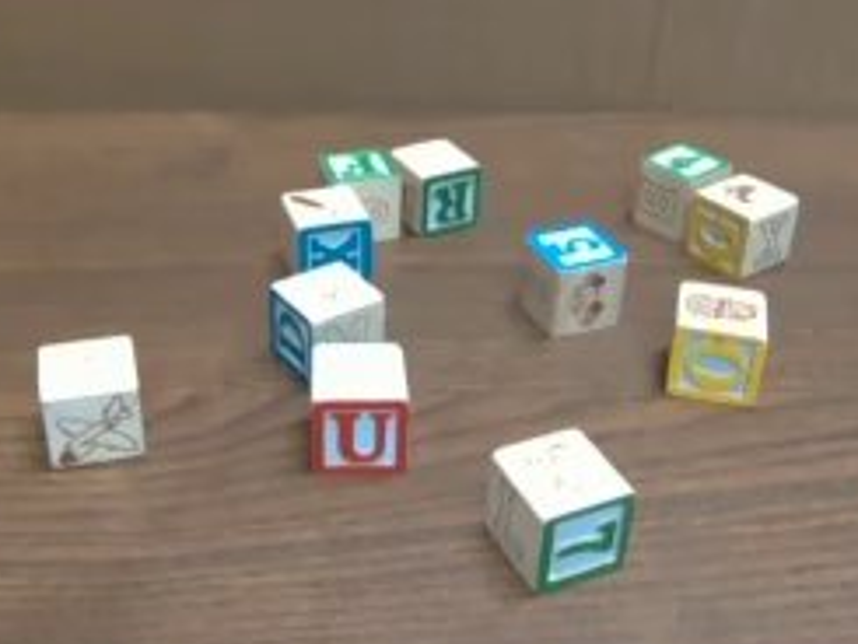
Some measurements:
Zoomed in at the top of this image and scrolling down, which of the pale cube seen at (558,498) or the white cube seen at (92,386) comes into view first?
A) the white cube B) the pale cube
A
Ranked by vertical place in the image, with rank 1 nearest the top edge, which of the white cube seen at (92,386) or the pale cube seen at (558,498) has the lower-numbered rank?
A) the pale cube B) the white cube
B
The arm must reach the white cube seen at (92,386), starting from the pale cube seen at (558,498); which direction across the image is that, right or left?
A) left B) right
A
